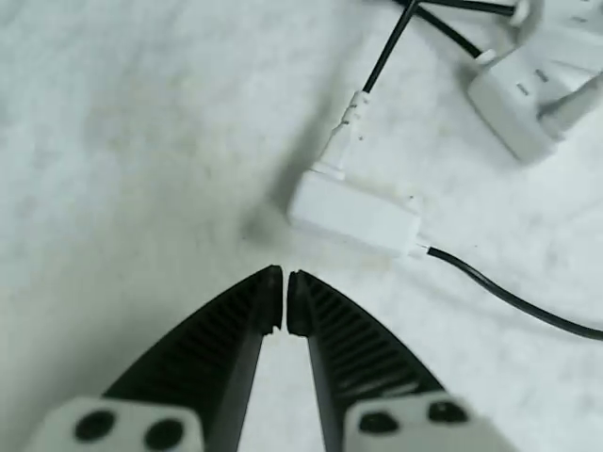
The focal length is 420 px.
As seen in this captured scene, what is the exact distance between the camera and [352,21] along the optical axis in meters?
0.205

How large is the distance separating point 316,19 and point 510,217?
0.129 meters

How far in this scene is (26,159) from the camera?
0.587ft

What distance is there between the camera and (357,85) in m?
0.197

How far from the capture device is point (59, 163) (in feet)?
0.589

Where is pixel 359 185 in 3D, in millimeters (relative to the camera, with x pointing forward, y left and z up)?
(185, -21, 18)

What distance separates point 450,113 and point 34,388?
0.675ft

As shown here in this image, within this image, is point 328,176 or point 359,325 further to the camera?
point 328,176

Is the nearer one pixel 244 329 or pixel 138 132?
pixel 244 329

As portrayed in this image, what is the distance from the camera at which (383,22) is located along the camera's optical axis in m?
0.206

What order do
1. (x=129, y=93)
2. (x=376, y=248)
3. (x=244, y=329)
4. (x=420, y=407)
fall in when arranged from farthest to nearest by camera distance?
(x=129, y=93)
(x=376, y=248)
(x=244, y=329)
(x=420, y=407)

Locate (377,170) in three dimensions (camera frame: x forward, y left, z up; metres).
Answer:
(0.188, -0.029, 0.025)

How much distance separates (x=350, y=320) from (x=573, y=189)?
14.1cm

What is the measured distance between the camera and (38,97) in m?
0.186

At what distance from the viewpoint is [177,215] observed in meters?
0.178

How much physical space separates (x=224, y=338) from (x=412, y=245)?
9.2 cm

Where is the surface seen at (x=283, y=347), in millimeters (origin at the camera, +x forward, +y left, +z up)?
(167, 11, -47)

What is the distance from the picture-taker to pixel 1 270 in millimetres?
168

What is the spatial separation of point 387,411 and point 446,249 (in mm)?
115

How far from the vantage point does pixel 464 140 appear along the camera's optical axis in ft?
0.637

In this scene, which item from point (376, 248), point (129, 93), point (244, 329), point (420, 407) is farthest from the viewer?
point (129, 93)

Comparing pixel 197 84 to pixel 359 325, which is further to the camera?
pixel 197 84

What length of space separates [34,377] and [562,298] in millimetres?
212
